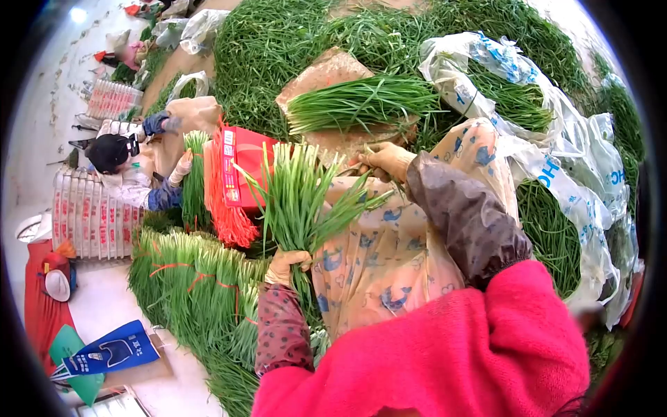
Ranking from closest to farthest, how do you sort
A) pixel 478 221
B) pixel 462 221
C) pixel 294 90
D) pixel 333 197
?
pixel 478 221, pixel 462 221, pixel 333 197, pixel 294 90

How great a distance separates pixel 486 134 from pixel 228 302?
84.0 centimetres

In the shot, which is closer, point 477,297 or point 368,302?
point 477,297

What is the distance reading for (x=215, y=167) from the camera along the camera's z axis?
64.7 centimetres

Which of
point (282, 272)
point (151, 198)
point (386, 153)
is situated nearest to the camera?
point (386, 153)

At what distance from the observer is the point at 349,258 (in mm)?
439

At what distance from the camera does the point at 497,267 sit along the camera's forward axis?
0.195 meters

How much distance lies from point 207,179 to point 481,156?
30.76 inches

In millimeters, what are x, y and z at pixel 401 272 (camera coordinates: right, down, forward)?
(116, 97, 314)

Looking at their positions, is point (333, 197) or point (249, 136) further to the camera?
point (249, 136)

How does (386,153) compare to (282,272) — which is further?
(282,272)

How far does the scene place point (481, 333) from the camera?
142 millimetres

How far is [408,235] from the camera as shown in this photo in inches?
17.61

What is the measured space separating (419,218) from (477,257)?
0.252 metres

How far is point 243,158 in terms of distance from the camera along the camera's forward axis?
643 mm

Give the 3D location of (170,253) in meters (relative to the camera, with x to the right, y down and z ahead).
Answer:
(-0.603, 0.165, 0.642)

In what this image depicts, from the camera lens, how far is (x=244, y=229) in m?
0.624

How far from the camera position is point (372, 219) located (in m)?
0.558

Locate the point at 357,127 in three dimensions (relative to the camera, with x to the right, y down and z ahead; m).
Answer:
(0.089, -0.249, 0.596)

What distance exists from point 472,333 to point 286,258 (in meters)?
0.363

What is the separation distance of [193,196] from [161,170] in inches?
12.34

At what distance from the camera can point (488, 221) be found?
22.6 centimetres

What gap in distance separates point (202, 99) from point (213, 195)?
2.626 ft
